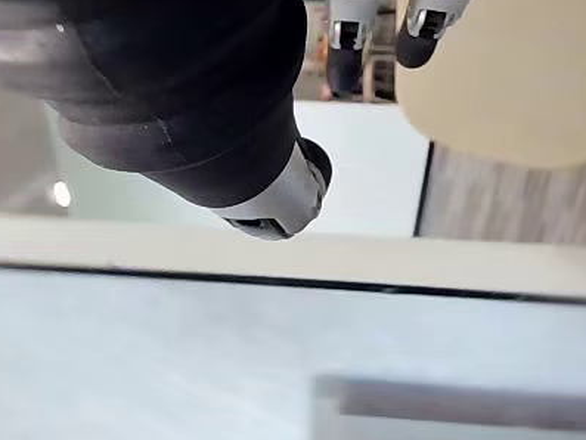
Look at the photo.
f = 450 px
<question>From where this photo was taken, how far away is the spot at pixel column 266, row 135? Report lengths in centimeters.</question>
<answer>7.7 cm</answer>
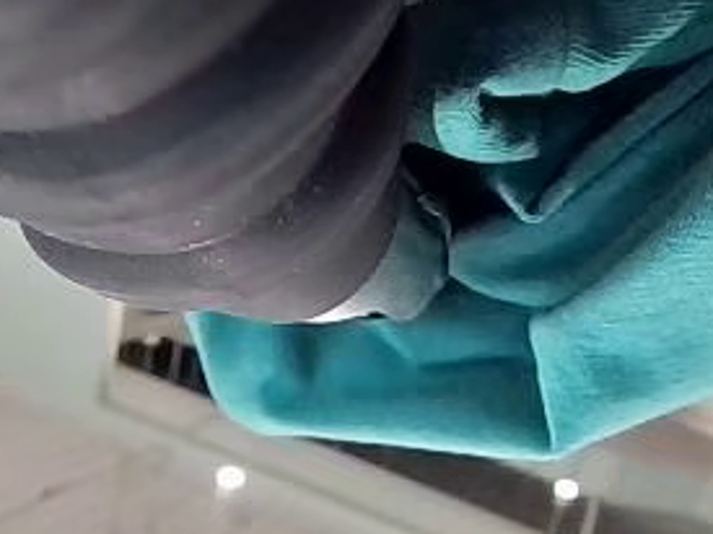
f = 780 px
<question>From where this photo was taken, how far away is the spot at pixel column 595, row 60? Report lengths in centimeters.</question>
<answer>9.3 cm</answer>
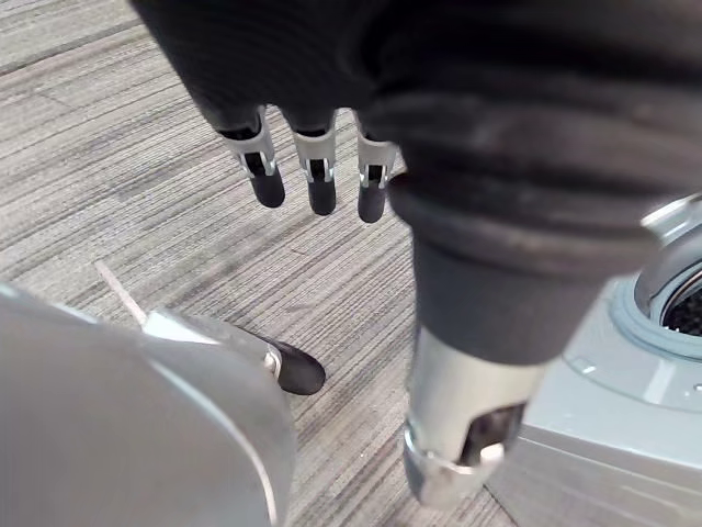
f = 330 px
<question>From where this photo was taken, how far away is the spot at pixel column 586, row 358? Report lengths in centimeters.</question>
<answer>37.7 cm</answer>
